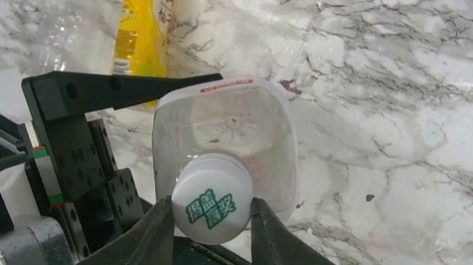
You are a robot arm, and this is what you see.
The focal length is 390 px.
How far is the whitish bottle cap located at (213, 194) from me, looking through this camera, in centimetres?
14.1 centimetres
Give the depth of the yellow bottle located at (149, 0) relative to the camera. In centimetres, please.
38.7 centimetres
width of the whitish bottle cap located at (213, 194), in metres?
0.029 metres
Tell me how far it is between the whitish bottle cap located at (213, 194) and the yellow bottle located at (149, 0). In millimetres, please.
307 millimetres
